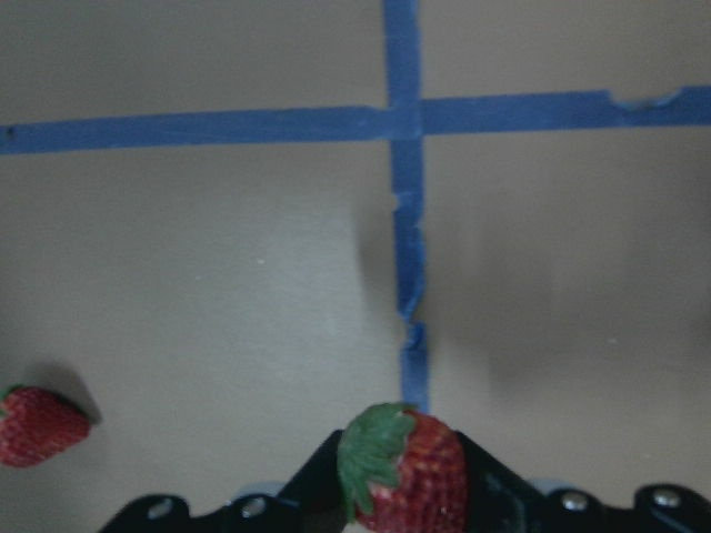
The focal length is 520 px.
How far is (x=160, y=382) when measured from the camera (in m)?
0.197

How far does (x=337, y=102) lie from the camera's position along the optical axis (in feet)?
0.491

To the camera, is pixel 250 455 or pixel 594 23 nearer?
pixel 594 23

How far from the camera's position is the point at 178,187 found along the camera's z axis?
17.0 centimetres

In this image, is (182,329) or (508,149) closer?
(508,149)

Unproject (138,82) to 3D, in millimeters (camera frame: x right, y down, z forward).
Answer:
(-68, -58, 161)

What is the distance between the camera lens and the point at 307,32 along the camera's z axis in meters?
0.145

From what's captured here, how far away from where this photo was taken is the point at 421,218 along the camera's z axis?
0.509 ft

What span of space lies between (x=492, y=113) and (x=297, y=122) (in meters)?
0.057

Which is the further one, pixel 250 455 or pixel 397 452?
pixel 250 455

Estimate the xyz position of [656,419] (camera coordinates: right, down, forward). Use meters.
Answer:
(0.093, 0.047, 0.159)

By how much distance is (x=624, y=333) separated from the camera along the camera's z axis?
153mm

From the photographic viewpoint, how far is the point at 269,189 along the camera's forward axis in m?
0.163

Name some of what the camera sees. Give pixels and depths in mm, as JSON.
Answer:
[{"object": "red strawberry", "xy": [402, 472], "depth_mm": 117}]

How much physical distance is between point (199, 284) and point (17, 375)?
101 mm

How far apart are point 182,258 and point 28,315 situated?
0.077 meters

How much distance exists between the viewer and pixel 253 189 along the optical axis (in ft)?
0.538

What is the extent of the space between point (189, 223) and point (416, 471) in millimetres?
108
